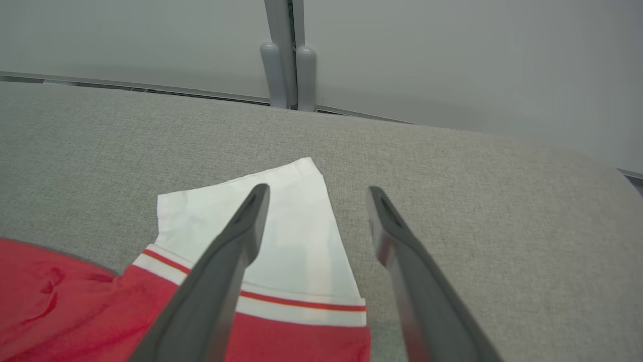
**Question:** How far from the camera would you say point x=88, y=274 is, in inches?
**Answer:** 6.5 inches from the camera.

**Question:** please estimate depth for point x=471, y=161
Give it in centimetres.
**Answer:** 23.2 centimetres from the camera.

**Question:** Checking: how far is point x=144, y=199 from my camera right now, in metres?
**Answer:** Looks like 0.198 metres.

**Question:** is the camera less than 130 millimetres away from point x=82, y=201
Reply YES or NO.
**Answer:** NO

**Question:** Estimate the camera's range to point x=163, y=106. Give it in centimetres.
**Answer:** Around 25.3 centimetres.

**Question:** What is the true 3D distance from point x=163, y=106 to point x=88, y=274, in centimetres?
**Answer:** It's about 16.7 centimetres.

